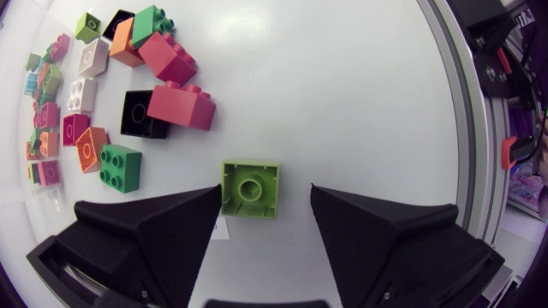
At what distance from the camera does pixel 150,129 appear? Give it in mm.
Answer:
115 millimetres
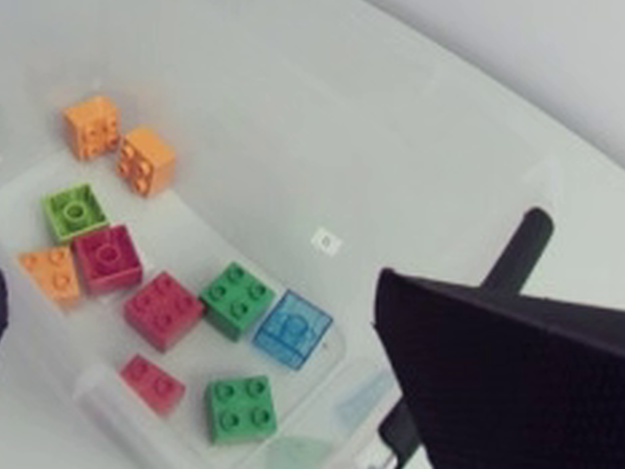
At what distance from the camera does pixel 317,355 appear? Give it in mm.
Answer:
357 millimetres
